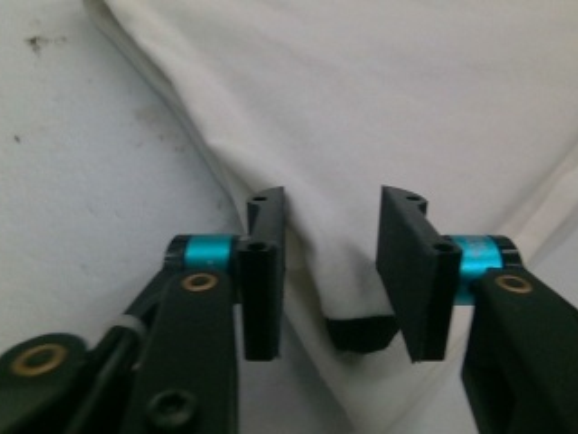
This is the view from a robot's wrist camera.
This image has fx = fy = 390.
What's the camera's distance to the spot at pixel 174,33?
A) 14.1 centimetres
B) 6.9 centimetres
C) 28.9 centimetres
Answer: A)
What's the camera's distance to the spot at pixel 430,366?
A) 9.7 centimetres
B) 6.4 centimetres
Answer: A)
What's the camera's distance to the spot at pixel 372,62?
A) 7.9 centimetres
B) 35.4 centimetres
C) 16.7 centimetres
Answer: C)
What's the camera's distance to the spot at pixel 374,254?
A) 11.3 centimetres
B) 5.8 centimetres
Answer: A)
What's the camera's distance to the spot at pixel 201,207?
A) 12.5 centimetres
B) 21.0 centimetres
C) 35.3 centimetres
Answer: A)
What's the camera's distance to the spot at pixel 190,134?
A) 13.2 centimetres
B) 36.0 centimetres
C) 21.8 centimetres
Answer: A)
